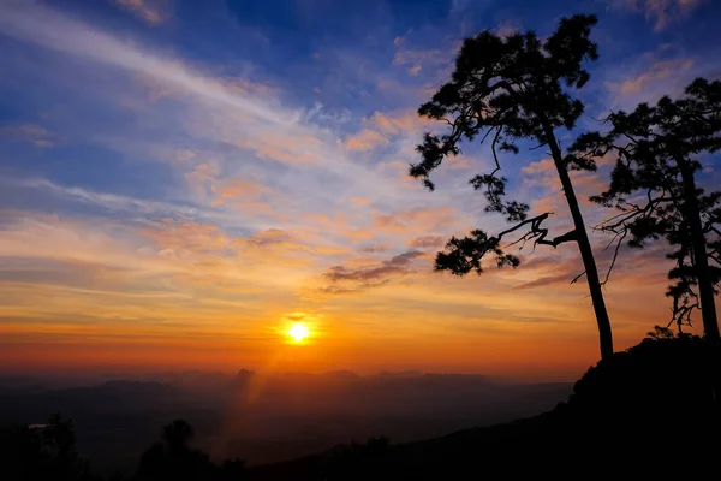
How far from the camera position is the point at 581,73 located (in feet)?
54.2

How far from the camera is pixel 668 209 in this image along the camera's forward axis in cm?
1992

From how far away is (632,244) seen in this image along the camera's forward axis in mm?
19094

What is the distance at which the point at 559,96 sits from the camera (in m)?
16.8

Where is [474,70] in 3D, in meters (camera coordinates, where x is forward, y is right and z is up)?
(16.62, 4.63, 6.93)

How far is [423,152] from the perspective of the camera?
1761cm

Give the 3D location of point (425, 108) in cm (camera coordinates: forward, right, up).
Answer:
(1728, 278, 558)

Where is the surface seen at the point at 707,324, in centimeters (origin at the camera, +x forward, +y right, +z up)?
(1694, 1440, -347)

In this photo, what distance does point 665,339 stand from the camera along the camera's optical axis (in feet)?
48.1

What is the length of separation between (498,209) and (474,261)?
9.02ft

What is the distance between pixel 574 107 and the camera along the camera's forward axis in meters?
16.8

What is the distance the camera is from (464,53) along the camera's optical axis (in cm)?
1599

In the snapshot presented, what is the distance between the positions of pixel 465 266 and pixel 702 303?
407 inches

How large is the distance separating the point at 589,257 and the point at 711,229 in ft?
24.6

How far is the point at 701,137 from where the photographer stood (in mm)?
18062
